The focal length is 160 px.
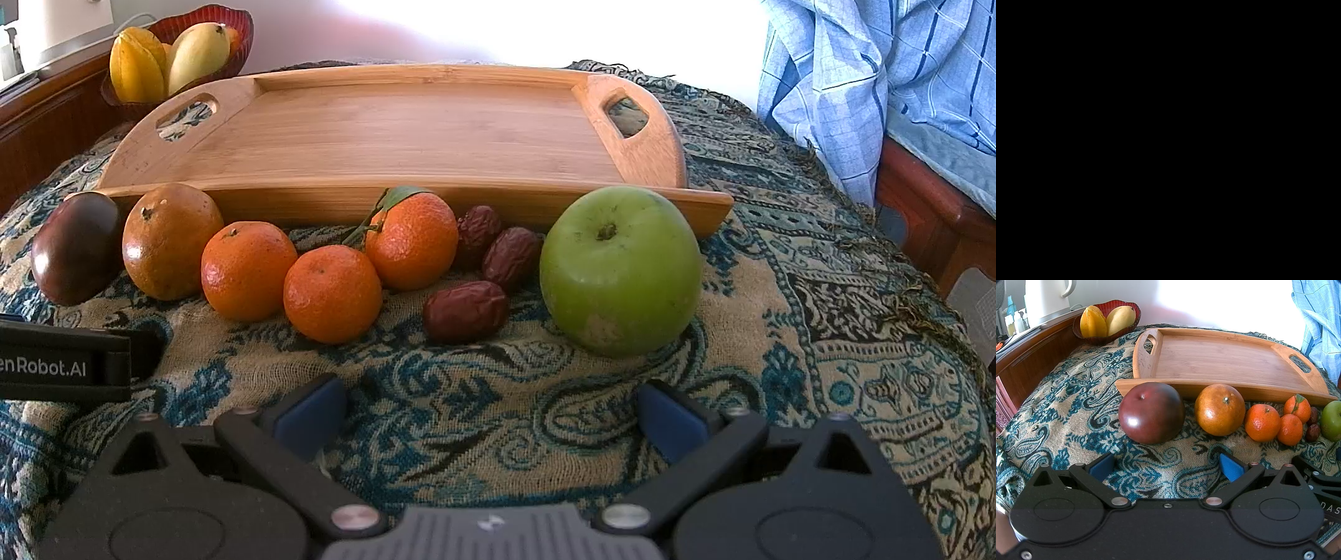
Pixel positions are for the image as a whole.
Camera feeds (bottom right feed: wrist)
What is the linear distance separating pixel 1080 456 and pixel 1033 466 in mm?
73

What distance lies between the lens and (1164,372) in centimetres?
22.8

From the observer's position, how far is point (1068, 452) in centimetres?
15.1

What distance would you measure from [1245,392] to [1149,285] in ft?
1.987

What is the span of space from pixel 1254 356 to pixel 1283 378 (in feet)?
0.278

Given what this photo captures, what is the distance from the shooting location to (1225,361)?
0.261 meters

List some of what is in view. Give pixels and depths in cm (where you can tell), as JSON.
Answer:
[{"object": "teal-and-beige paisley cloth", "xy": [1067, 409], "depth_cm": 19.7}, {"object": "mango", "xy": [1120, 320], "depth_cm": 36.4}, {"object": "wooden sideboard", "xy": [1033, 351]}, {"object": "starfruit", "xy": [1093, 324], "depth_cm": 34.2}]

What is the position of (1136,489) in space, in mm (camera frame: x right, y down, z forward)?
(-28, 65, 130)

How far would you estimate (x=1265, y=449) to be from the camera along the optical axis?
0.487 ft

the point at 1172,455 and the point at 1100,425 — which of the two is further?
the point at 1100,425

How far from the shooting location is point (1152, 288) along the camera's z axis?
1.613ft

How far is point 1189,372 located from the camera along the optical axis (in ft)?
0.756

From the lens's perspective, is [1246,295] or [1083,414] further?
[1246,295]

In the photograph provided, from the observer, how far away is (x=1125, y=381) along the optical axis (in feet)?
0.591

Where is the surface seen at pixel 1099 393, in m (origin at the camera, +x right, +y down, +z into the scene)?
(-0.097, -0.032, 0.215)

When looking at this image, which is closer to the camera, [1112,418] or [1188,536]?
[1188,536]

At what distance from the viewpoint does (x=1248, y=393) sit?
182 mm

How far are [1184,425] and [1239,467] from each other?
81mm
